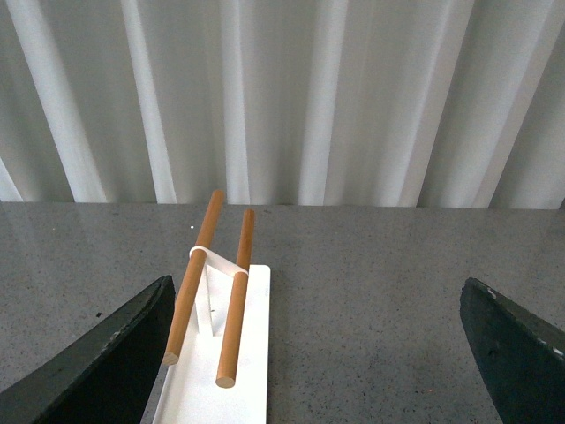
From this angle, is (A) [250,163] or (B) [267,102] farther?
(A) [250,163]

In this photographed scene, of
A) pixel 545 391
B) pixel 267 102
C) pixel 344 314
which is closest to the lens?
pixel 545 391

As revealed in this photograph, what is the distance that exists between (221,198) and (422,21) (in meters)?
0.42

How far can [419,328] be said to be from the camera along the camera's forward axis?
1.487 ft

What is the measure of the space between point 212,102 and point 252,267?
0.30 metres

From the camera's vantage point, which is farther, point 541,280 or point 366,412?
point 541,280

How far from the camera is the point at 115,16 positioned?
1.735ft

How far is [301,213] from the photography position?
68.1 cm

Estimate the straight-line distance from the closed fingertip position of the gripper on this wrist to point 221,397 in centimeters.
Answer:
31.3

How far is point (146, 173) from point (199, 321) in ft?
1.25

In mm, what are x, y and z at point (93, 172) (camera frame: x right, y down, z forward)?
(-347, -82, 642)

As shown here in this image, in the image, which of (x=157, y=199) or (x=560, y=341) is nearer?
(x=560, y=341)

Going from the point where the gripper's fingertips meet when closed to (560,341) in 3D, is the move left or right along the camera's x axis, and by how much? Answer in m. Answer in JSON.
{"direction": "right", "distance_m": 0.050}

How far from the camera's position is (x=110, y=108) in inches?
24.31

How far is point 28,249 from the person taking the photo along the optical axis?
553mm

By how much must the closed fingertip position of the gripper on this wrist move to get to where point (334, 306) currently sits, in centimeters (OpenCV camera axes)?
(6.2, 9.9, 37.7)

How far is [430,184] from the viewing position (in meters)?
0.73

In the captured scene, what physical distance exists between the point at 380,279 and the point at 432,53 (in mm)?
366

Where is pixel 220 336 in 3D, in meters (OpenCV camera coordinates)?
(-0.075, 0.145, 0.426)

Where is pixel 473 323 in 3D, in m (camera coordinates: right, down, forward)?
(0.052, 0.029, 0.094)

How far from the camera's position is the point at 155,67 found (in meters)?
0.54

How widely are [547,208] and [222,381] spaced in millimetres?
789

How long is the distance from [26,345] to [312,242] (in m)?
0.41

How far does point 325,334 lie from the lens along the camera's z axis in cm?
43.7

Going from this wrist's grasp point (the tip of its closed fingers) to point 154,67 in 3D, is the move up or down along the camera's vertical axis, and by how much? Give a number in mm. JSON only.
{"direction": "up", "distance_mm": 253}

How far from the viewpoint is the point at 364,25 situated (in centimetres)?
53.5

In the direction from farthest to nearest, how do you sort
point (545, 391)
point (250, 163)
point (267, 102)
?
point (250, 163), point (267, 102), point (545, 391)
